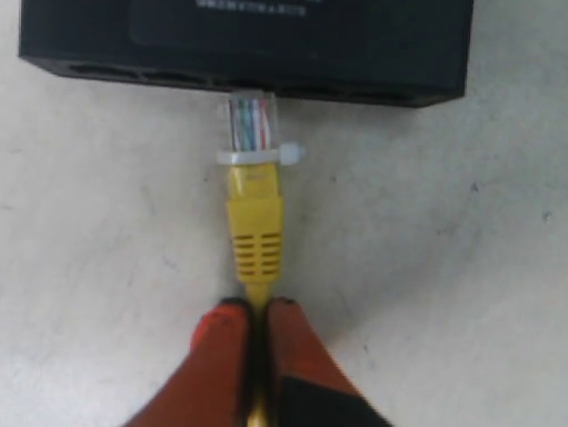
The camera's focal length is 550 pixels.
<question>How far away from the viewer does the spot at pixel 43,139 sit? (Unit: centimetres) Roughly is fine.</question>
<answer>Approx. 12 centimeters</answer>
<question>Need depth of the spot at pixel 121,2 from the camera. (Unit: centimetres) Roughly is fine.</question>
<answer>Approx. 9 centimeters</answer>
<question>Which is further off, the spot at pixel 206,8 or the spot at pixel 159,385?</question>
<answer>The spot at pixel 159,385</answer>
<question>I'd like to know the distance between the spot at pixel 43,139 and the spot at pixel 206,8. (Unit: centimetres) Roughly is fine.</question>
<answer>Approx. 5 centimeters</answer>
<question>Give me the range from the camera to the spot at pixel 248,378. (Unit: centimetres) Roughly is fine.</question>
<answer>Approx. 10 centimeters</answer>
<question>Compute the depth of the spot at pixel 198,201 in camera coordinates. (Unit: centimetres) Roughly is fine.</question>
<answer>Approx. 12 centimeters</answer>
